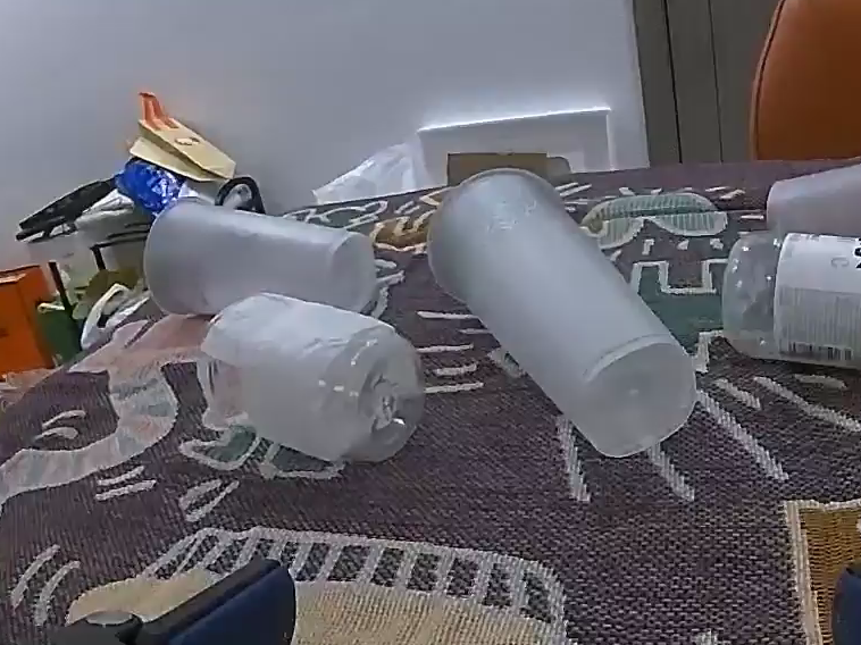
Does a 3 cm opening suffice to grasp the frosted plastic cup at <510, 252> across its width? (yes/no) No
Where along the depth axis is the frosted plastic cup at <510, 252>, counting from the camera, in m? 0.406 m from the camera.
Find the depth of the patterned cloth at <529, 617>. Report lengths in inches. 11.0 in or so.
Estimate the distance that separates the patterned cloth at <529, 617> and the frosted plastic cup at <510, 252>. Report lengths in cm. Approximately 18.9 cm.
